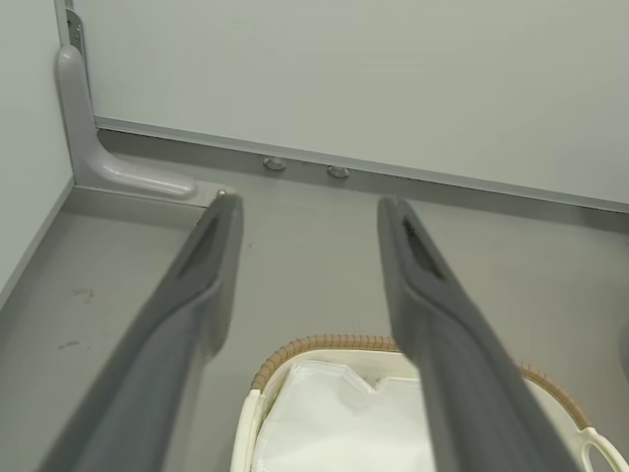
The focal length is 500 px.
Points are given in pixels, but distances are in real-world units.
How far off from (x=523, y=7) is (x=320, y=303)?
458mm

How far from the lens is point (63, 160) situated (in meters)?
0.569

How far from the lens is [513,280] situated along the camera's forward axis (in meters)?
0.765

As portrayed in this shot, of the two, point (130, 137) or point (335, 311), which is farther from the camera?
point (130, 137)

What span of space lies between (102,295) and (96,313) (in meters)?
0.027

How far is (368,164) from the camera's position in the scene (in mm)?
772

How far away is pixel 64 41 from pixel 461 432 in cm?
56.6

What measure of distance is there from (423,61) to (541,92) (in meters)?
0.178

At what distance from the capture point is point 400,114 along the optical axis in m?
0.705

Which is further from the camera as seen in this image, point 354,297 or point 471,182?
point 471,182

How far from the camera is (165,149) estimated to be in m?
0.815

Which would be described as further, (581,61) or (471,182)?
(471,182)

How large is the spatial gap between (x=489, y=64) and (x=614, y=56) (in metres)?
0.166

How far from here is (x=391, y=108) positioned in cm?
69.7

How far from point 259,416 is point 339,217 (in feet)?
1.347

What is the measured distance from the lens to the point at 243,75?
2.151 ft

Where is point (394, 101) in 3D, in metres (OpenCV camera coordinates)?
(0.115, -0.193, 0.689)

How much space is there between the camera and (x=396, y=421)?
495 millimetres

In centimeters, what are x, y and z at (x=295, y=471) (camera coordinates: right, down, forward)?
(-1.6, 20.9, 45.7)

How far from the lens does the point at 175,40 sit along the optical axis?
2.030 ft

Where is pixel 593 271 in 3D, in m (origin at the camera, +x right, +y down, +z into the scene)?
(0.451, 0.056, 0.813)
